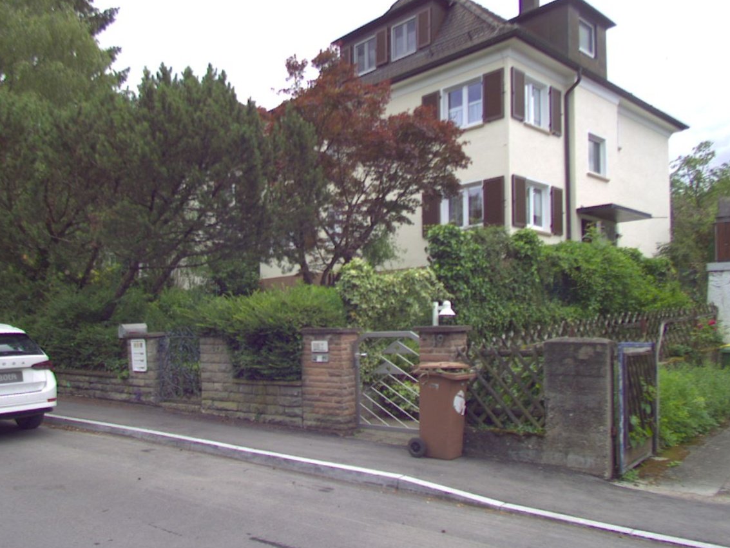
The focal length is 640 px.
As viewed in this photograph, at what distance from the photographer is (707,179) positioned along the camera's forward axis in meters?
44.5

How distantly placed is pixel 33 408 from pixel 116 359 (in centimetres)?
291

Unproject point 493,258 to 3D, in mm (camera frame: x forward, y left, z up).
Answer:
(11323, -2125, 230)

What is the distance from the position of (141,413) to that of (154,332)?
6.69 ft

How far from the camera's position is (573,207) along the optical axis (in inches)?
778

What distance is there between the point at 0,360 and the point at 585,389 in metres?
6.44

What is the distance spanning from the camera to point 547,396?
6.50 m

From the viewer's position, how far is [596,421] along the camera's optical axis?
20.1ft

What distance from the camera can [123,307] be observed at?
453 inches

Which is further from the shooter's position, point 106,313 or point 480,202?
point 480,202

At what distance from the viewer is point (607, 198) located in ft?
69.6

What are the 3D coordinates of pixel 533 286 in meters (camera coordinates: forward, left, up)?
(12.29, -3.03, -0.24)

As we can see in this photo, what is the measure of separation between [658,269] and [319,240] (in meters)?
8.16

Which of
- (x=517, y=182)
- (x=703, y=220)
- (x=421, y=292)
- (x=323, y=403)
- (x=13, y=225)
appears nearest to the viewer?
(x=323, y=403)

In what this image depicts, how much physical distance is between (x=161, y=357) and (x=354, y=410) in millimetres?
3630

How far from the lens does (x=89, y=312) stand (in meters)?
10.7

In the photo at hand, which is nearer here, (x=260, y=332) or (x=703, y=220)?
(x=260, y=332)

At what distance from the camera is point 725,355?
41.5 ft

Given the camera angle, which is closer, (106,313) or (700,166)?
(106,313)

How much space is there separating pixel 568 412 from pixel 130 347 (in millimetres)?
6689

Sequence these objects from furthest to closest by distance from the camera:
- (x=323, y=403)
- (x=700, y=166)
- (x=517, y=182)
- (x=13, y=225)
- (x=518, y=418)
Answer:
(x=700, y=166), (x=517, y=182), (x=13, y=225), (x=323, y=403), (x=518, y=418)

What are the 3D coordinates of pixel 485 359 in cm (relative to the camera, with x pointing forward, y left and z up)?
(677, -121, -86)

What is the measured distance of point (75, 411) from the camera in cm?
927
